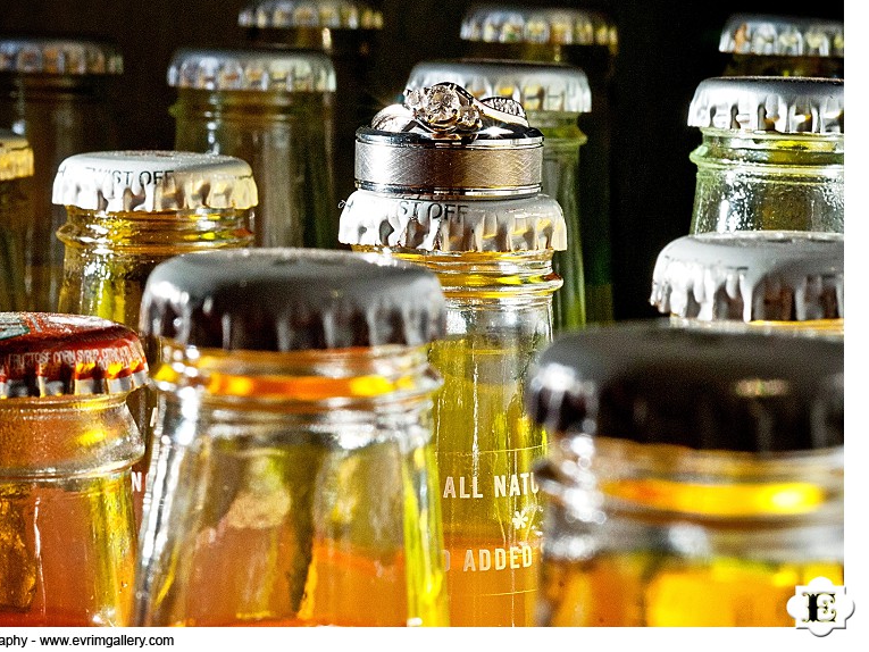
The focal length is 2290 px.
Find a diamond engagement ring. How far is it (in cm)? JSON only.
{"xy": [461, 110], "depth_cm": 28.5}
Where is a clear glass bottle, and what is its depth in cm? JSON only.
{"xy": [494, 319], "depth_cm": 28.7}
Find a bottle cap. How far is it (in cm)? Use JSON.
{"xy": [692, 387], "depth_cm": 20.8}
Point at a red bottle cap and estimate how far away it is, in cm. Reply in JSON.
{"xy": [16, 356], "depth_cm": 26.3}
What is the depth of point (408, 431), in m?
0.25
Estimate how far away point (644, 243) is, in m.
0.40
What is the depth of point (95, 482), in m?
0.28
